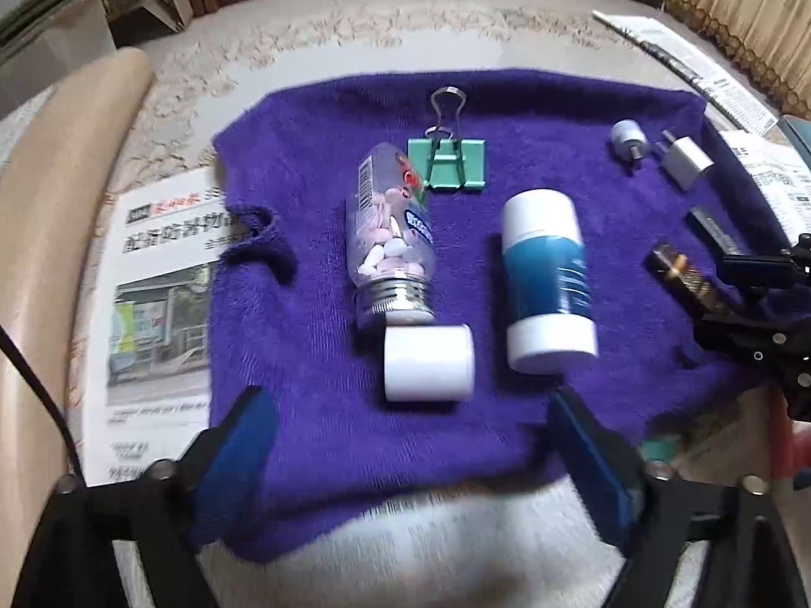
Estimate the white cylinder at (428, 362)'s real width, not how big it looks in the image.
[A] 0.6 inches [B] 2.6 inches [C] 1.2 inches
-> [C] 1.2 inches
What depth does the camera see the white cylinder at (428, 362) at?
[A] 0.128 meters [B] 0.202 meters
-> [A] 0.128 meters
